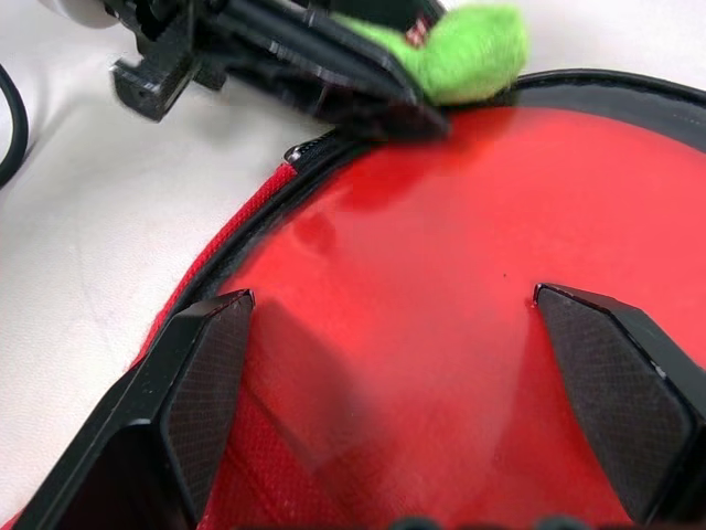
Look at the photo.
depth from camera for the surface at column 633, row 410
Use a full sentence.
Looking through the camera, the surface at column 633, row 410 is about 6.8 cm away.
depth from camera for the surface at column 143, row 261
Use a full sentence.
Looking through the camera, the surface at column 143, row 261 is about 13.8 cm away.
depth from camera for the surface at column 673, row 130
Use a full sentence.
Looking through the camera, the surface at column 673, row 130 is about 13.0 cm away.
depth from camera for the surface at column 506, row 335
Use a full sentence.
Looking through the camera, the surface at column 506, row 335 is about 10.2 cm away.
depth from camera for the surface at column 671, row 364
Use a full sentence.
Looking through the camera, the surface at column 671, row 364 is about 6.4 cm away.
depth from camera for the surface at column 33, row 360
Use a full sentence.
Looking through the camera, the surface at column 33, row 360 is about 12.2 cm away.
